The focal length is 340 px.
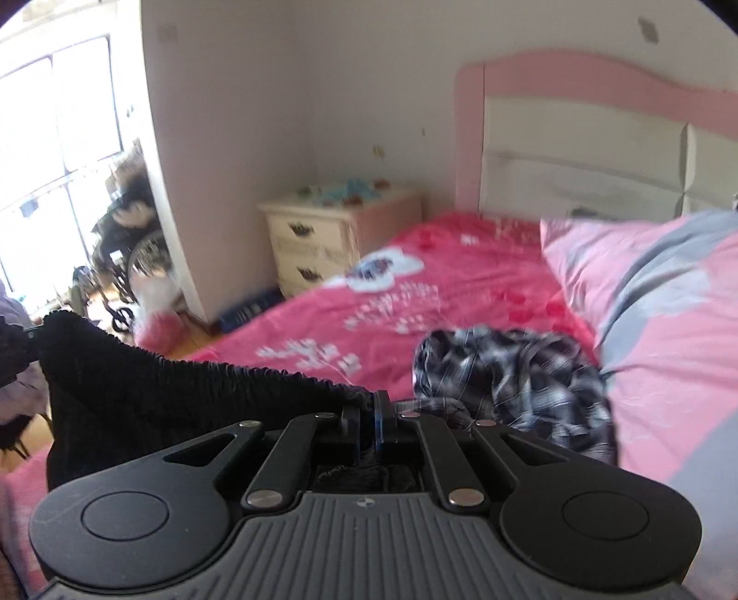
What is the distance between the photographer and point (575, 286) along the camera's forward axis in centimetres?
50.6

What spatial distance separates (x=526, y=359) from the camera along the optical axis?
42.0cm

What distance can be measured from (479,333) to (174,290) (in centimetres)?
145.0

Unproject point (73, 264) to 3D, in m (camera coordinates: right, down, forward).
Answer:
(-1.690, -0.305, 1.419)

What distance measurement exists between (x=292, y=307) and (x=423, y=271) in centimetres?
28.4

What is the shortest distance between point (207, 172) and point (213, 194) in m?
0.098

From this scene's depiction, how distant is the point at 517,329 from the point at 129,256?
66.60 inches

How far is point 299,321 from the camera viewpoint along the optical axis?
61.8 cm

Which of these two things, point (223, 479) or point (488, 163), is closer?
point (223, 479)

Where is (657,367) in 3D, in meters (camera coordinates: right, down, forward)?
(0.276, 0.047, 0.240)

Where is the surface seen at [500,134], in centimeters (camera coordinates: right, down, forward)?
(37.8, -52.4, 83.9)

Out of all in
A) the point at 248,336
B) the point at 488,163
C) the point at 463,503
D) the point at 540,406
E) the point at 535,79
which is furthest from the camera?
the point at 488,163

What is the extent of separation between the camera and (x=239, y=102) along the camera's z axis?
1184mm

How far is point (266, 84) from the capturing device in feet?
4.050

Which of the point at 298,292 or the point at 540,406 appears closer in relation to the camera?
the point at 540,406

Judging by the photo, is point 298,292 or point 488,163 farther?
point 298,292

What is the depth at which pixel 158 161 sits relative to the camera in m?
1.056

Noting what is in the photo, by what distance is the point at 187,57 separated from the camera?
94.9 centimetres

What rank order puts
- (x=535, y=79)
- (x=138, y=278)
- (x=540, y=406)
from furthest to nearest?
1. (x=138, y=278)
2. (x=535, y=79)
3. (x=540, y=406)

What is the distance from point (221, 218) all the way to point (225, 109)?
18.82 inches

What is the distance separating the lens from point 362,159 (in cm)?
133.3

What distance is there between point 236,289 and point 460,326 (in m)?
1.181

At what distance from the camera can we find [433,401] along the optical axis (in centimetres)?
38.8
